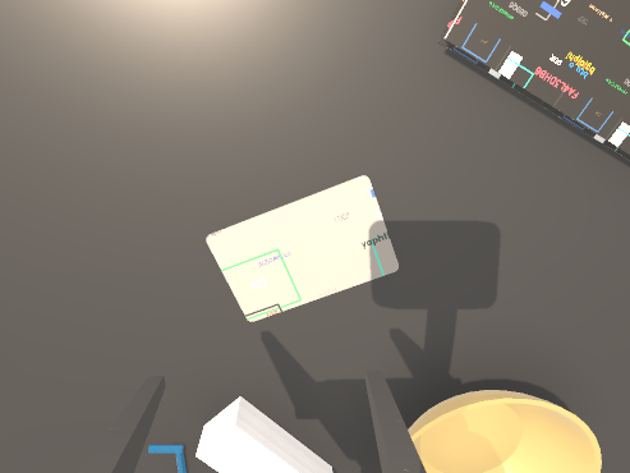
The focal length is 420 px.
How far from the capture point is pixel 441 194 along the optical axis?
0.203m

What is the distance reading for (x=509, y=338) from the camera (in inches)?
9.19

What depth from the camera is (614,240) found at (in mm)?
214

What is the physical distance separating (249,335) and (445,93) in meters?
0.156

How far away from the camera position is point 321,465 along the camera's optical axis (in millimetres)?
255

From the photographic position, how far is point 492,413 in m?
0.247

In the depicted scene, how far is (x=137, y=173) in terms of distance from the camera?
0.195 m

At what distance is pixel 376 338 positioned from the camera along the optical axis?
0.231 meters

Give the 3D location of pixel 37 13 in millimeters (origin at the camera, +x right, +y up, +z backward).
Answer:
(-113, 91, -171)

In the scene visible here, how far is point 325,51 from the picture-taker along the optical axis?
0.179 m

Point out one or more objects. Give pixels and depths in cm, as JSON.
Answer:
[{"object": "hex key", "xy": [180, 467], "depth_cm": 25.5}, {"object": "bowl", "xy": [506, 467], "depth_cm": 26.1}, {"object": "block", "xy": [266, 462], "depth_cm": 22.9}, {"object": "card", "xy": [306, 249], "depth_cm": 21.0}]

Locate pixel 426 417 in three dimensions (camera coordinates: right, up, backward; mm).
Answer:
(58, -95, -217)
